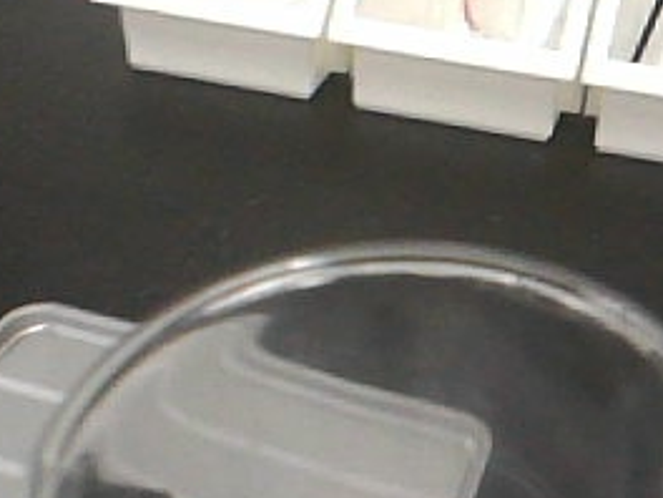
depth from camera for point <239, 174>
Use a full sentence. Point <239, 174> sits 724 millimeters from the camera.
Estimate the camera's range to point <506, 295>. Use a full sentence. The image puts point <506, 295> at a depth of 117 millimeters.
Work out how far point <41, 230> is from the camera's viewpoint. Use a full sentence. Point <41, 230> sits 668 millimeters from the camera.
